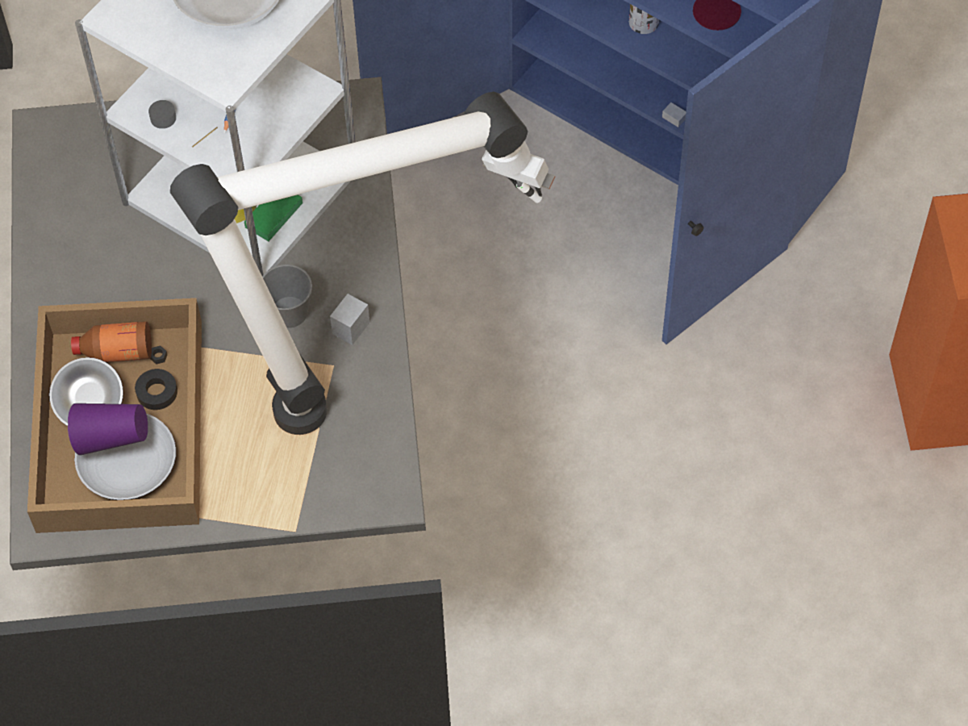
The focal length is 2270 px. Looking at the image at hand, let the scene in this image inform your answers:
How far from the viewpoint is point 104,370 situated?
368.2 cm

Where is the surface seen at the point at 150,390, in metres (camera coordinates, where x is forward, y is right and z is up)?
(3.740, -0.550, -0.046)

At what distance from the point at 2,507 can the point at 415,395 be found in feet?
2.878

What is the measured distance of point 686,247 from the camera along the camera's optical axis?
14.798 ft

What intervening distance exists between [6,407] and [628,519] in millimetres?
1321

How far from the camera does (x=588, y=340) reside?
4812 millimetres

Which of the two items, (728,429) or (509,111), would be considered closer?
(509,111)

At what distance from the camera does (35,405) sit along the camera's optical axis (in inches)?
143.55

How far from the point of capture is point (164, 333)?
3.796m

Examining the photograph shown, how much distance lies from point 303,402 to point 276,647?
50.1 centimetres

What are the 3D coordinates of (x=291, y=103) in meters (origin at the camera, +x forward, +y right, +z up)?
(3.724, -0.316, 0.426)

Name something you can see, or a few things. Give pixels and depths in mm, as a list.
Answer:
- bowl (84, 385): 3692 mm
- cup (289, 292): 3820 mm

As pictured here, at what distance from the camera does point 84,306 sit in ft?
12.272

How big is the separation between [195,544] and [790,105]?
153.1 cm

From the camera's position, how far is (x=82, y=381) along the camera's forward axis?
3693mm

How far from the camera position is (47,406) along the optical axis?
12.158 feet

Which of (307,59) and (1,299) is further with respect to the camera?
(307,59)

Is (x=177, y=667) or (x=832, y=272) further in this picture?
(x=832, y=272)
